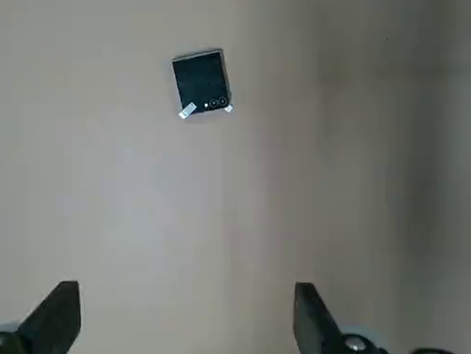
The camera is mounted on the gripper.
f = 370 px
The small dark rectangle measures 7.2cm across.
The distance from the camera to the small dark rectangle comes out to 53.8cm.
